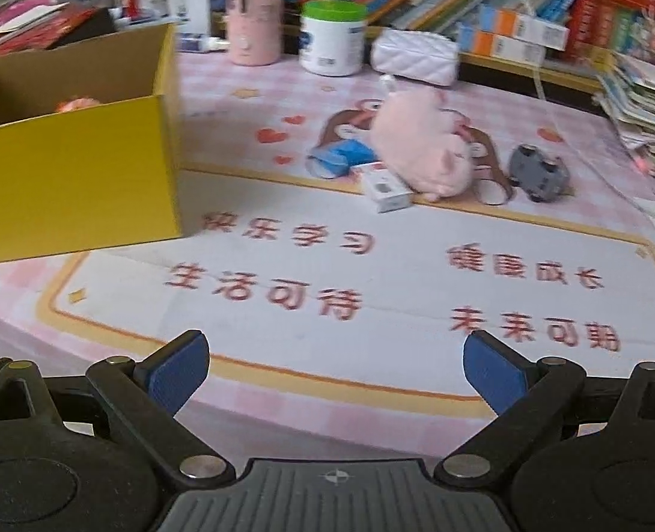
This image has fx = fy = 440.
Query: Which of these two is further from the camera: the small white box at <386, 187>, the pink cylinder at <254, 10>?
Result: The pink cylinder.
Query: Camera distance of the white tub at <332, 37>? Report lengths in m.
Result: Approximately 0.558m.
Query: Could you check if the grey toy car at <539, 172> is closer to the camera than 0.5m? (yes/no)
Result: Yes.
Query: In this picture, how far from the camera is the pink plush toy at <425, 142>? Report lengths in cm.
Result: Approximately 36.8cm.
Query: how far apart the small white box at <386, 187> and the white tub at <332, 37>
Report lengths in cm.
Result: Approximately 30.8cm.
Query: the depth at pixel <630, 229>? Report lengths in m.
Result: Approximately 0.383m.
